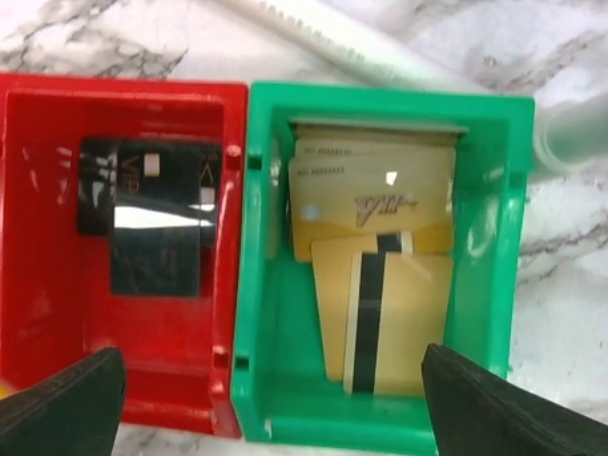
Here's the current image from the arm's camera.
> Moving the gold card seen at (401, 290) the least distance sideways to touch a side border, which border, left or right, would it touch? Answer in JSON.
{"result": "right"}
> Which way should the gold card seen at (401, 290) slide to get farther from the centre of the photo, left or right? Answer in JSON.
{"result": "right"}
